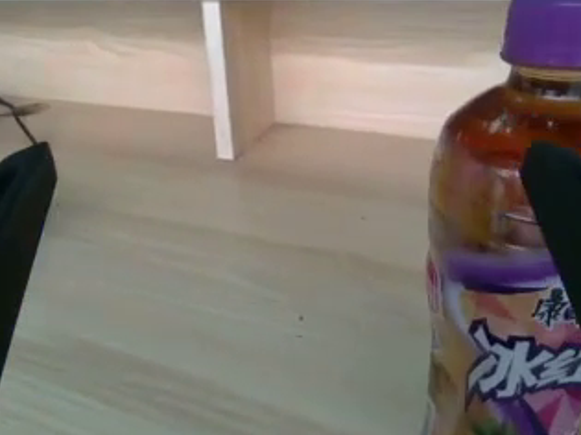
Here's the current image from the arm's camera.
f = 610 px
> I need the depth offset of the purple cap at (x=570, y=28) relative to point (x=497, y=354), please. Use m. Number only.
-0.03
